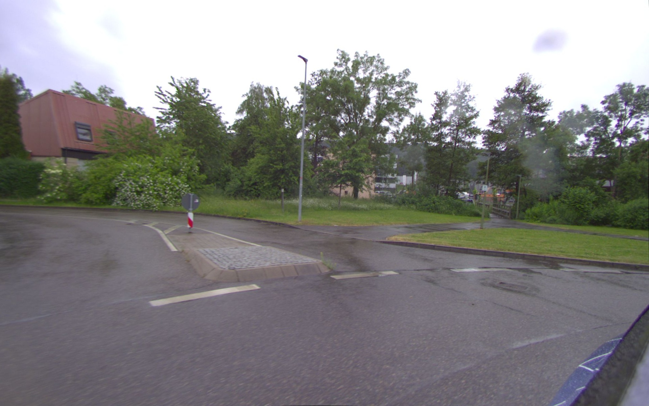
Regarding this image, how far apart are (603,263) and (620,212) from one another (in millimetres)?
25321

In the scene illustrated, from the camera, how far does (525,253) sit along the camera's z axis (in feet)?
31.3

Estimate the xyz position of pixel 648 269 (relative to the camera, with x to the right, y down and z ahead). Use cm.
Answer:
(819, 169, 836)

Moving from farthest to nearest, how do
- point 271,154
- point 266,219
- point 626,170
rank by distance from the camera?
point 626,170, point 271,154, point 266,219

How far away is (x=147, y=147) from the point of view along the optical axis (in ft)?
89.8

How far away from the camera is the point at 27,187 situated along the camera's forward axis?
821 inches

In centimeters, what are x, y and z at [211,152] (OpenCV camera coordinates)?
(-1022, -424, 3144)

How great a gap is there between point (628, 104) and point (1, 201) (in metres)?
55.5

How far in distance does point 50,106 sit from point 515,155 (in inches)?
1828

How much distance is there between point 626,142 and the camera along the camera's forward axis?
39472 mm

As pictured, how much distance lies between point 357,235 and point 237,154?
101ft

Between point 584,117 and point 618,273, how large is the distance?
3732cm

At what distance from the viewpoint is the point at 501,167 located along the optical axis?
40808 mm

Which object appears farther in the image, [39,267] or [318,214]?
[318,214]

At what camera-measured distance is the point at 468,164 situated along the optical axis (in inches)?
1518

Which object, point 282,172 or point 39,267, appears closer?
point 39,267

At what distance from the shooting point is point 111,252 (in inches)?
311

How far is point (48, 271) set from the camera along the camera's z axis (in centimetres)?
601

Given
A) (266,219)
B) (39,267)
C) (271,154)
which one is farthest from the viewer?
(271,154)

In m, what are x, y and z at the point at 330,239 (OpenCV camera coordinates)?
(0.37, 1.37, 11.90)

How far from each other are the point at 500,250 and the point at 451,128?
91.5ft

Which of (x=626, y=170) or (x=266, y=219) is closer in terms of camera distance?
(x=266, y=219)

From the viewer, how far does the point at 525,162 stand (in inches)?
1462
